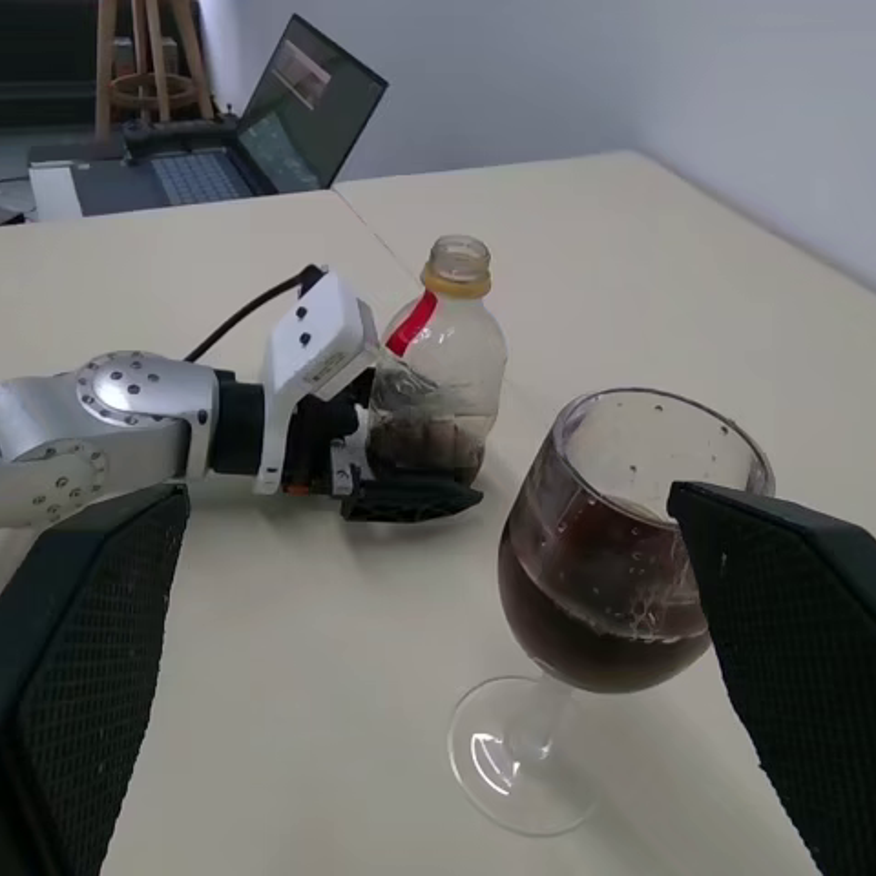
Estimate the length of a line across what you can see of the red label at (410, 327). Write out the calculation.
Actual size: about 3.4 cm
Edge pixels: (391, 352), (435, 295)
Apparent size = sqrt((435 - 391)^2 + (352 - 295)^2) = 72 px
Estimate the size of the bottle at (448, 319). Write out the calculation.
Actual size: about 12.3 cm
Edge pixels: (422, 470), (463, 236)
Apparent size = sqrt((463 - 422)^2 + (470 - 236)^2) = 238 px
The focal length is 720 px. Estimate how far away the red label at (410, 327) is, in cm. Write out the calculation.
Distance from the camera = focal length * actual size / apparent size = 720 * 3.4 / 72 = 34.0 cm
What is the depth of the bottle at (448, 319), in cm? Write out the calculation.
Distance from the camera = focal length * actual size / apparent size = 720 * 12.3 / 238 = 37.2 cm
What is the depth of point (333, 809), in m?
0.284
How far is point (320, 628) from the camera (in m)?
0.345
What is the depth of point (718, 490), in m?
0.098
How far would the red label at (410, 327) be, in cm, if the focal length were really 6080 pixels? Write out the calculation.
Distance from the camera = focal length * actual size / apparent size = 6080 * 3.4 / 72 = 287.1 cm
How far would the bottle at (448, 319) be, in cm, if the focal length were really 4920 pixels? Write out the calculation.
Distance from the camera = focal length * actual size / apparent size = 4920 * 12.3 / 238 = 254.3 cm
